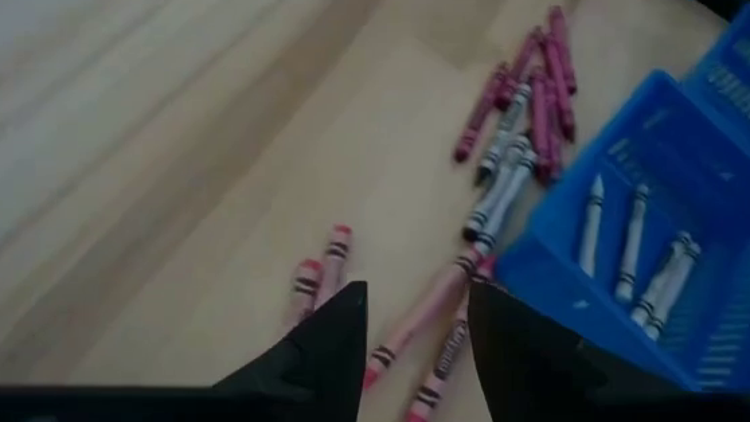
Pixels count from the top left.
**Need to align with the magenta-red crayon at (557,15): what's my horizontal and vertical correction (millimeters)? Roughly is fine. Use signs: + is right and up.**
+119, +95

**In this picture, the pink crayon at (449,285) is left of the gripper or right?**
right

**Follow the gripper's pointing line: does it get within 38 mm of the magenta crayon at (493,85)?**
No.

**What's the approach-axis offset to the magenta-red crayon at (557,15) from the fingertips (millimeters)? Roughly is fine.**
260

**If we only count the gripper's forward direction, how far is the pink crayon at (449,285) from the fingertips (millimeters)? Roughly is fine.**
86

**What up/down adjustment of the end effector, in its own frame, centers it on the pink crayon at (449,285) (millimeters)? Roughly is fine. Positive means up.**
-39

